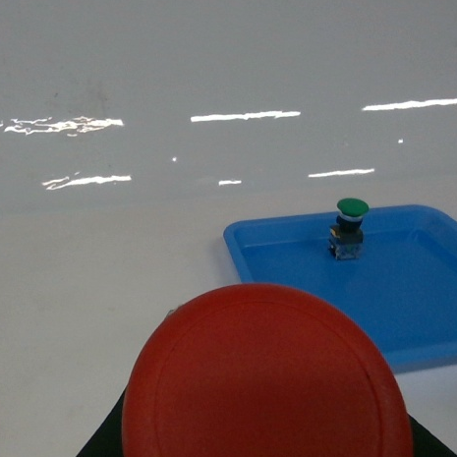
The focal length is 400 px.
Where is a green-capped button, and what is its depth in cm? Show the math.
Pixel: (354, 207)
Edges: (338, 207), (369, 207)
Span in the image = 369 − 338 = 31 px
Actual span ≈ 3.9 cm
Depth = focal length × actual span / span in the image = 400 × 3.9 / 31 = 50.3 cm
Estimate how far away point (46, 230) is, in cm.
60.6
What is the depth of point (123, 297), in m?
0.478
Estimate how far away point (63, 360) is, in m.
0.401
